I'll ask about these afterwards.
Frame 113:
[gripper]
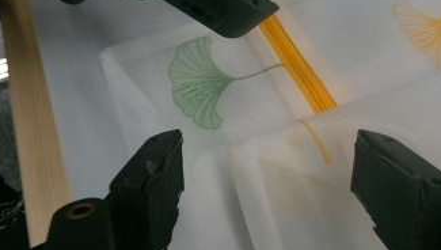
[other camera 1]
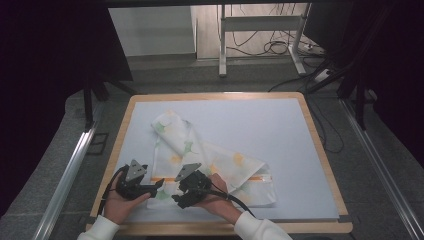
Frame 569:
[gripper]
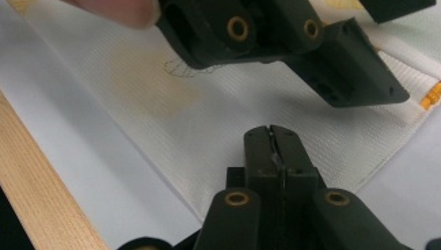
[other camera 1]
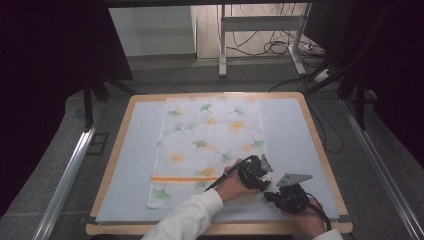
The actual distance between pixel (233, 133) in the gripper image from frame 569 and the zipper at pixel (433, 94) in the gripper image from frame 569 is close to 7.8 centimeters.
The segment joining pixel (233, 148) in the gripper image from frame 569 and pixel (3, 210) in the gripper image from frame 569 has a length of 11.6 centimeters.
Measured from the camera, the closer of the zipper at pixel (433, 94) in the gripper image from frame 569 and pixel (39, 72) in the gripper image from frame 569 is the zipper at pixel (433, 94) in the gripper image from frame 569.
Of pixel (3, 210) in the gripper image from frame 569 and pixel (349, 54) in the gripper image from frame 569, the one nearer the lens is pixel (349, 54) in the gripper image from frame 569.
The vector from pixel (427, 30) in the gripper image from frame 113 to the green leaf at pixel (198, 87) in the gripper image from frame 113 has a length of 13.4 centimeters.
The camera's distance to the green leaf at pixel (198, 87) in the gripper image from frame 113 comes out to 15.8 centimeters.
